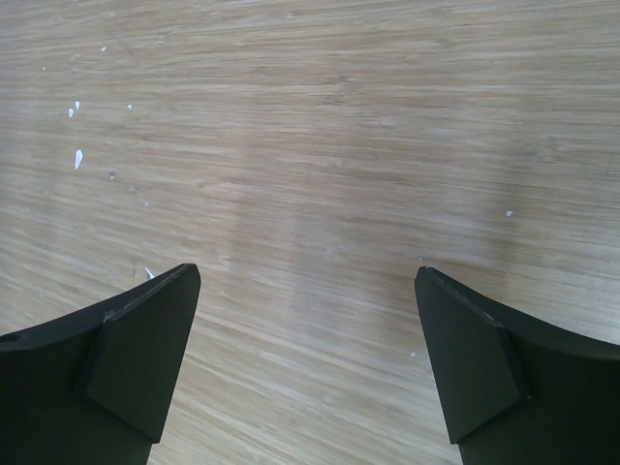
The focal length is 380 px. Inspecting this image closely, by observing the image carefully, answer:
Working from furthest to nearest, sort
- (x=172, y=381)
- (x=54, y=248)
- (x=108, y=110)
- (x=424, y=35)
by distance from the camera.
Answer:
(x=54, y=248) → (x=108, y=110) → (x=424, y=35) → (x=172, y=381)

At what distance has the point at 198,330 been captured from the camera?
0.25m

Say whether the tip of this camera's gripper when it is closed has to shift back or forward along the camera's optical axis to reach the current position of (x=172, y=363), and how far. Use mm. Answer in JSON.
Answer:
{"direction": "back", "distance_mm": 24}

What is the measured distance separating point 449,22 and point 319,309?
0.527 feet

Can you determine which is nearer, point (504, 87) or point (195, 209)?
point (504, 87)

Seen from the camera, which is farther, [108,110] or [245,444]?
[108,110]

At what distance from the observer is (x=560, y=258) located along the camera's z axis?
16.1 centimetres

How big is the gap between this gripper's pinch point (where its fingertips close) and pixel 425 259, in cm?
7.0

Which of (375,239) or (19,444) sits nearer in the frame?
(19,444)

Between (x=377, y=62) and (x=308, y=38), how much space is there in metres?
0.05

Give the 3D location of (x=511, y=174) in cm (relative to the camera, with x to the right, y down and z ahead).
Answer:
(9.0, -2.6, 17.0)

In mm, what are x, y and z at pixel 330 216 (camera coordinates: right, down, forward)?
(11, -9, 209)

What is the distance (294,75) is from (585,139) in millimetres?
150

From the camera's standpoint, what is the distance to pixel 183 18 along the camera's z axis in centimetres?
26.0

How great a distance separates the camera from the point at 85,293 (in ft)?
1.00

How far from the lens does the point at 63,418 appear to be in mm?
72

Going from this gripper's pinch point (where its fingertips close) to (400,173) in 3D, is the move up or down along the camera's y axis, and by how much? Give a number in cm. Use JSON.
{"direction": "up", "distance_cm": 4.7}

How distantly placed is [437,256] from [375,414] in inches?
3.51

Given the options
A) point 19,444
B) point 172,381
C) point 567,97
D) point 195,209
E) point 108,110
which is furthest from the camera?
point 108,110

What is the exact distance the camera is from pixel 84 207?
1.008 feet

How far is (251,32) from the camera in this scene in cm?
23.4

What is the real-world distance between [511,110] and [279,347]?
17.3cm

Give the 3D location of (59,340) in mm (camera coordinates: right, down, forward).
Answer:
(-50, 22, 75)

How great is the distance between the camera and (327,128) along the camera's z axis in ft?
0.69

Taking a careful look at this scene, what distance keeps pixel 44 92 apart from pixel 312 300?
1.027 ft

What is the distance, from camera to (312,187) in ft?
0.70

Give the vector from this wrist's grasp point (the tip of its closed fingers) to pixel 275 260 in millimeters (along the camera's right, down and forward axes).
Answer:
(-18, -1, 76)
